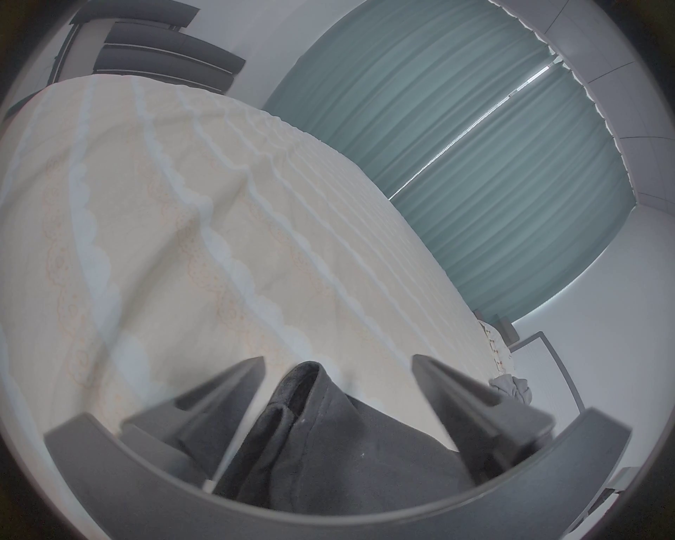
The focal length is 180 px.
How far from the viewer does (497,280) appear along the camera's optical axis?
127.2 centimetres

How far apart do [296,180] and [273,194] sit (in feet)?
0.284

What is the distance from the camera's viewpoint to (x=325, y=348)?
0.421 ft

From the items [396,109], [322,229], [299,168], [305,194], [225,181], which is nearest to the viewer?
[225,181]

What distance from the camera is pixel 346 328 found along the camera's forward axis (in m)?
0.157

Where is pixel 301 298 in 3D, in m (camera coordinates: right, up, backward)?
(-0.027, -0.022, -0.140)

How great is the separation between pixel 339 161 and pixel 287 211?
59.7 centimetres

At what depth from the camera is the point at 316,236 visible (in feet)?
0.680

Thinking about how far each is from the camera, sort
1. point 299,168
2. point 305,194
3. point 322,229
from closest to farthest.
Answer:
point 322,229
point 305,194
point 299,168

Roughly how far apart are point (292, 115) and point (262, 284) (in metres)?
2.013

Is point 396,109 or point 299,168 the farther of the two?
point 396,109

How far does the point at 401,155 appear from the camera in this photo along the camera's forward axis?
122.9 cm

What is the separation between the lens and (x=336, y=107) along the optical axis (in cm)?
124.0

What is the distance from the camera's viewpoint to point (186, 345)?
0.069 m

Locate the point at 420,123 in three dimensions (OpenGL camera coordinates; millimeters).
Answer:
(639, 1116, -1077)

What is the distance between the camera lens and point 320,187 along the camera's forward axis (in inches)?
12.52

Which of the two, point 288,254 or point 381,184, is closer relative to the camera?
point 288,254

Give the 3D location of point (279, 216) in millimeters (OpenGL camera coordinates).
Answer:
(-59, 55, -180)

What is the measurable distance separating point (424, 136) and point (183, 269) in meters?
1.622

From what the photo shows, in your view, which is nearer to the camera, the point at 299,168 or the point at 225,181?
the point at 225,181

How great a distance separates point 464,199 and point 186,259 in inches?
63.10

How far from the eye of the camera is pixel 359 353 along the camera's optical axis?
0.490ft

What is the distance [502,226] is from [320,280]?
165.6cm
